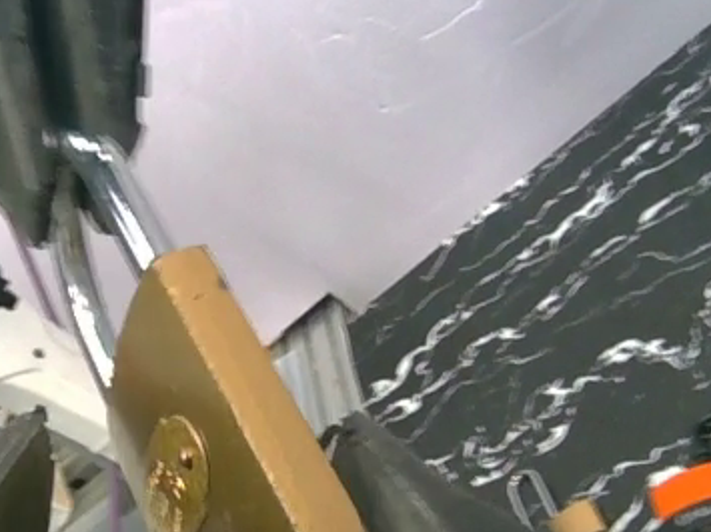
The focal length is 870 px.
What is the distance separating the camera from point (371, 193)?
0.865 m

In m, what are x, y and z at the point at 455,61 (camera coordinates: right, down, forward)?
(0.084, -0.181, 0.808)

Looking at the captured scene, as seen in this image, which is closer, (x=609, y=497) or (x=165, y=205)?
(x=609, y=497)

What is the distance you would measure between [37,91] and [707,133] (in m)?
0.637

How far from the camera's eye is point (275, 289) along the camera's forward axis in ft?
2.983

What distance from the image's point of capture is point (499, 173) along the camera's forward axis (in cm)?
84.9

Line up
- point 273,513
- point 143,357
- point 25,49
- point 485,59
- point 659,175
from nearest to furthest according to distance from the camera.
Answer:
point 273,513 < point 143,357 < point 25,49 < point 659,175 < point 485,59

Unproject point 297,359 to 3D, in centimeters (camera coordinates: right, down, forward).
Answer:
(-6.3, 9.7, 90.3)

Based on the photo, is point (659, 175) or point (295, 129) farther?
point (295, 129)

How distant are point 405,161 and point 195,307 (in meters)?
0.738

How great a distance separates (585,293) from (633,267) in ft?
0.125

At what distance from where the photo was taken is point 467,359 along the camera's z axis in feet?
2.385

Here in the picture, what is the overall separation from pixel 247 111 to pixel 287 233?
13.6 cm

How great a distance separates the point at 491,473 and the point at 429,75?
1.198 ft

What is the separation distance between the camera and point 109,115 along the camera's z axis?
16.1 centimetres

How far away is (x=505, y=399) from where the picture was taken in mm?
672

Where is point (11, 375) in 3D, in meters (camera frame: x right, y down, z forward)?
(-0.223, 0.070, 0.532)

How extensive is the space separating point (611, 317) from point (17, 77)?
0.555 meters

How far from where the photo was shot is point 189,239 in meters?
0.862

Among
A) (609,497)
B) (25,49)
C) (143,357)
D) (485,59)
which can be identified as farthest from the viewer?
(485,59)

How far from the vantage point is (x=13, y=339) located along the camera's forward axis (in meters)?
0.543

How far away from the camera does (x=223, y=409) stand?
0.118m

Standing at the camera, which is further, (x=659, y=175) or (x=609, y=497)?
(x=659, y=175)
